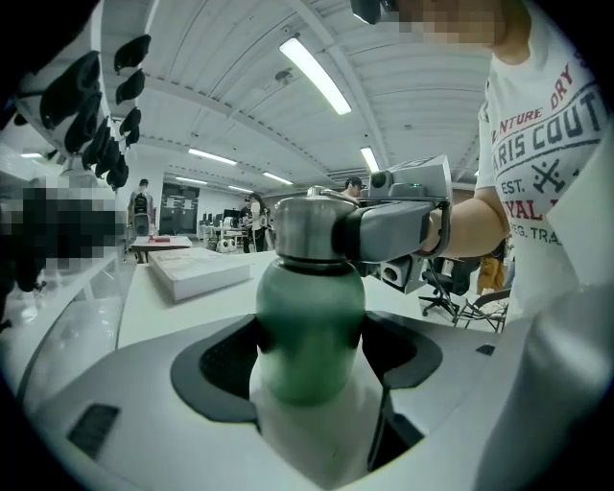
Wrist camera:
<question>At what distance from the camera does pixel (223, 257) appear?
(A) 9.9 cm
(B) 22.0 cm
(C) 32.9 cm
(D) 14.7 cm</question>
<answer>C</answer>
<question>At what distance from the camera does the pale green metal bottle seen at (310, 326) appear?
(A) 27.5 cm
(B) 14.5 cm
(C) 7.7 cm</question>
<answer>C</answer>
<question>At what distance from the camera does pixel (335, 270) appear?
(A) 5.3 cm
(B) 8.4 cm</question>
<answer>B</answer>
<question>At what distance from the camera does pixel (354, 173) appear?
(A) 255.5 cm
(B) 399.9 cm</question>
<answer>B</answer>
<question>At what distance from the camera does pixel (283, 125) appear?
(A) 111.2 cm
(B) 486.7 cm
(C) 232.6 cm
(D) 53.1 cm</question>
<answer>C</answer>
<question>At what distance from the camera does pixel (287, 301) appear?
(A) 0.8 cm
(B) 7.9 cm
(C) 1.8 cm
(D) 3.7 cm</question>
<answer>B</answer>
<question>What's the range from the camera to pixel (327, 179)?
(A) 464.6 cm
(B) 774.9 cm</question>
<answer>A</answer>
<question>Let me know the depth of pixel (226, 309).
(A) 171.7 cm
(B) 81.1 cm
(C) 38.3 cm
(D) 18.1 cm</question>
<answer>D</answer>
